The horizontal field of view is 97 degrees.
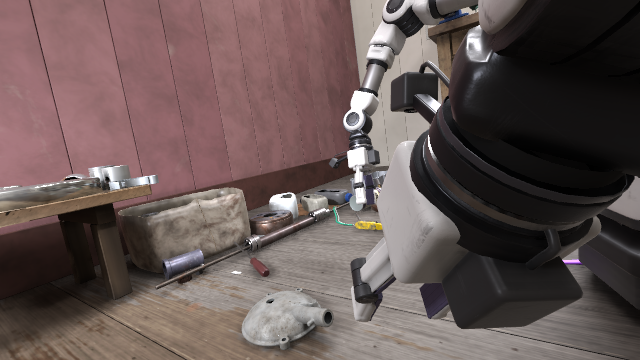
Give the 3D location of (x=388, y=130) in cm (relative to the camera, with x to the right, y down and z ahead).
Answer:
(61.4, -44.4, 256.8)

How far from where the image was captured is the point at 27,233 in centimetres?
80.6

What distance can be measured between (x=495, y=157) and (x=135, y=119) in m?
1.240

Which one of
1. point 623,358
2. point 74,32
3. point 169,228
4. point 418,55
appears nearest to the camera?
point 623,358

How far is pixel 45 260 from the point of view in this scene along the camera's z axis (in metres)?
0.833

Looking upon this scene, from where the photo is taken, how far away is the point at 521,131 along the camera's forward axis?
0.270 ft

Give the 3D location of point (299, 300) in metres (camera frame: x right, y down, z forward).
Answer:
(-0.035, 0.205, 0.487)

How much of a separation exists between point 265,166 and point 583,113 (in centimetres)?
156.7

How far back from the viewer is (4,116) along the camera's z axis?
0.789 m

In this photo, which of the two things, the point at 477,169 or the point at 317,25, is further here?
the point at 317,25

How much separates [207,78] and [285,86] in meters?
0.554

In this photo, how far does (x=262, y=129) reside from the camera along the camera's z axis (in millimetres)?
1592

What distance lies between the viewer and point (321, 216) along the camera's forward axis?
41.83 inches

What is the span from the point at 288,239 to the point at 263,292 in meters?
0.327

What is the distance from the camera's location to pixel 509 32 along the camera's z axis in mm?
69

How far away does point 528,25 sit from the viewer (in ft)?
0.198

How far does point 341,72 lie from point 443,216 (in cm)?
243.0

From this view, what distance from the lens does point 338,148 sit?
226.2 cm

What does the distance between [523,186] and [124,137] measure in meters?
1.223

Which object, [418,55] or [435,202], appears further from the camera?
[418,55]

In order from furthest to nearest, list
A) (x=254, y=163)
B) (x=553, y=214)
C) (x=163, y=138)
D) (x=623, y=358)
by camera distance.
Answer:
(x=254, y=163)
(x=163, y=138)
(x=623, y=358)
(x=553, y=214)

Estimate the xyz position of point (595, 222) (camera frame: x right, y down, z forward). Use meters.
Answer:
(0.104, 0.016, 0.108)

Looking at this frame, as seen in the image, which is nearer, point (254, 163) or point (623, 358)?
point (623, 358)
